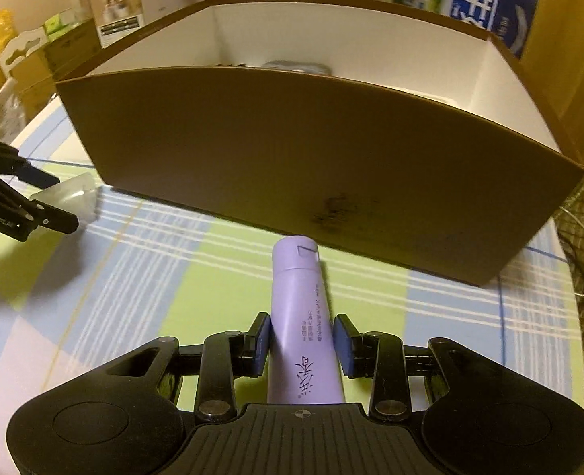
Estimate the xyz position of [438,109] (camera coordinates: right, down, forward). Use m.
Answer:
(0.057, -0.051, 0.101)

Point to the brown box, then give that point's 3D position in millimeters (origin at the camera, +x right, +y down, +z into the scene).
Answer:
[303, 151], at (5, -42, 145)

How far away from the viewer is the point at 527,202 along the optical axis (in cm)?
11.2

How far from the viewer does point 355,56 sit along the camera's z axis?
0.303m

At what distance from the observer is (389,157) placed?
129 mm

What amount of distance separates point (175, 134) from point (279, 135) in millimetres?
69

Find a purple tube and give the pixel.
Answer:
[303,325]

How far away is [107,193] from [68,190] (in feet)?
0.137

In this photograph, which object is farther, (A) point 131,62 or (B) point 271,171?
(A) point 131,62

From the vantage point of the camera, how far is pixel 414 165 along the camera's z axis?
12.7 centimetres

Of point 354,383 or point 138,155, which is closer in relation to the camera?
point 354,383

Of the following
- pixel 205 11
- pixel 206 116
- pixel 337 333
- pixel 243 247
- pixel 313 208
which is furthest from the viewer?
pixel 205 11

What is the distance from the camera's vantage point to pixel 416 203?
0.145 metres

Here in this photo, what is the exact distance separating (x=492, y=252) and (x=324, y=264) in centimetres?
10.9

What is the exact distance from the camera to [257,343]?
4.08 inches

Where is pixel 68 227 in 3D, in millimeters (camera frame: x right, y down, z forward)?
(-189, -10, 203)

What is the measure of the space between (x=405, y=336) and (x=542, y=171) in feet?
0.397

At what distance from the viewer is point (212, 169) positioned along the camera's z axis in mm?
179

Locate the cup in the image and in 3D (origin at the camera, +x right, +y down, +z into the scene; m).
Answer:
(68, 197), at (-0.201, -0.037, 0.213)

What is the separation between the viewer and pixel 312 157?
14.6cm
